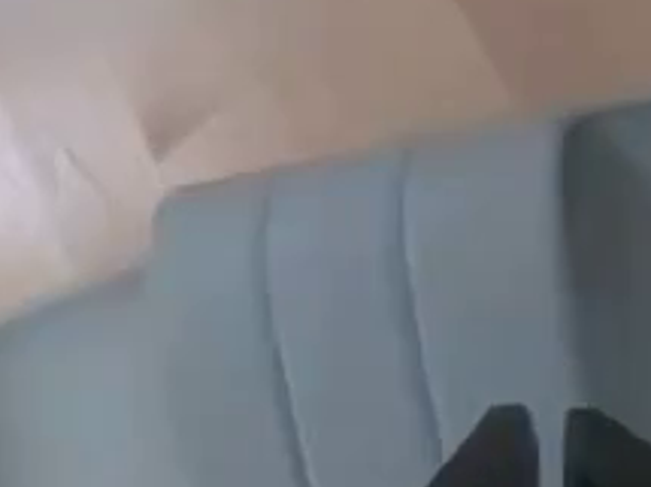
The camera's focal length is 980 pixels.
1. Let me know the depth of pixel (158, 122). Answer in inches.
That's 10.5 in.
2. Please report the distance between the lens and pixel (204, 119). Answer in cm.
It's roughly 25.5 cm from the lens.
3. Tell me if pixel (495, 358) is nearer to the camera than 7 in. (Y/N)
Y
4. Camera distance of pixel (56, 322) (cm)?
26.5 cm from the camera.
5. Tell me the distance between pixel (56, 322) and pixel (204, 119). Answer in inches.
I get 2.6 in.
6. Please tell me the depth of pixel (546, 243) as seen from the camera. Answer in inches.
Its depth is about 5.1 in.
